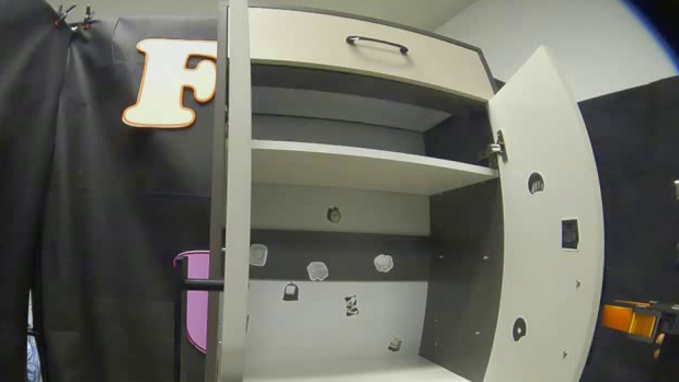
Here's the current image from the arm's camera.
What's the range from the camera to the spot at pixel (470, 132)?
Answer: Roughly 0.710 m.
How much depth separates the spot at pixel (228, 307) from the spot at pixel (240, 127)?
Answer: It's 0.030 m deeper.
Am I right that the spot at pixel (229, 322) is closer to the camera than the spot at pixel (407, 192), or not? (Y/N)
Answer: Y
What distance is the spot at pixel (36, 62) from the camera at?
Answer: The spot at pixel (36, 62) sits about 0.532 m away.
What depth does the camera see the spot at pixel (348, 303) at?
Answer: I'd estimate 0.733 m.
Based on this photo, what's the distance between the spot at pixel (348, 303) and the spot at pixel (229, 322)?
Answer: Around 0.591 m.
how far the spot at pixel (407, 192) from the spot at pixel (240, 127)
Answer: My estimate is 0.662 m.
